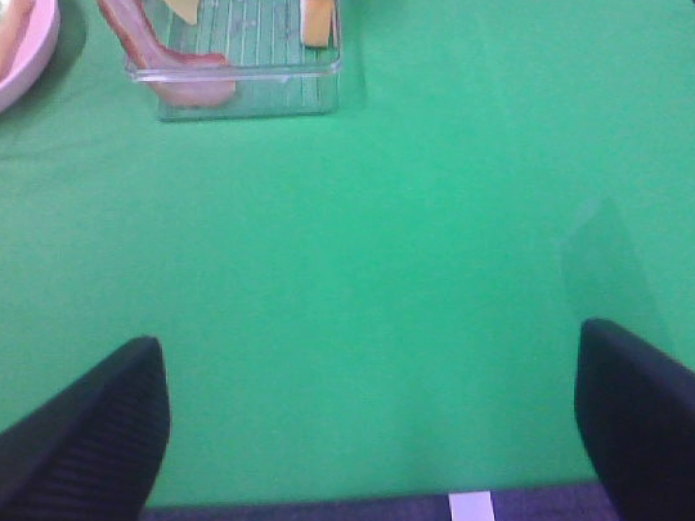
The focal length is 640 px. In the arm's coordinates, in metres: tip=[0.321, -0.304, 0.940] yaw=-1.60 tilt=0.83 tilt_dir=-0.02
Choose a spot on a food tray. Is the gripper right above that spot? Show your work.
Food tray: pixel (240, 75)
Spot straight below the gripper: (355, 471)
Error right in the picture ≈ -0.072 m
Error up in the picture ≈ 0.225 m
Picture right, in the arm's axes = (cos(yaw), sin(yaw)) = (cos(-1.60), sin(-1.60)) = (-0.029, -1.000)
Picture up, in the arm's axes = (-sin(yaw), cos(yaw)) = (1.000, -0.029)
Move = error right × picture right + error up × picture up = -0.072 × (-0.029, -1.000) + 0.225 × (1.000, -0.029) = (0.227, 0.065) m
Target = tip + move = (0.321, -0.304) + (0.227, 0.065) = (0.548, -0.239) m
Length of the move = √(0.227² + 0.065²) = 0.236 m
Lined up (within 0.02 m)? 0.236 ≥ 0.02, so no
